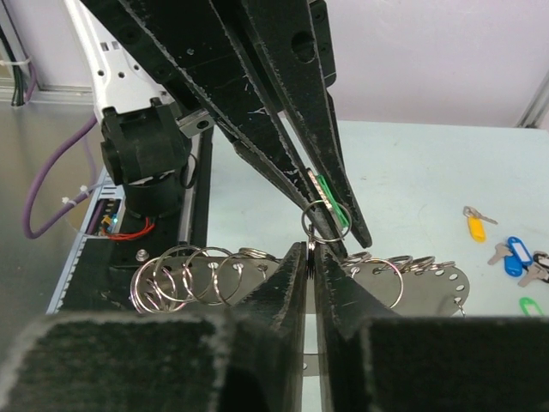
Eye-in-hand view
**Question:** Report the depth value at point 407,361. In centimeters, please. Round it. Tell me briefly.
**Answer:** From the lens, point 407,361 is about 3 centimeters away.

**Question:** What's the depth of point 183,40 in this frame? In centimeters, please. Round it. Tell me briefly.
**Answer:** In camera coordinates, point 183,40 has a depth of 11 centimeters.

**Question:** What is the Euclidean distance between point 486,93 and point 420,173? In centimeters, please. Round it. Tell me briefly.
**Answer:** Point 420,173 lies at a distance from point 486,93 of about 32 centimeters.

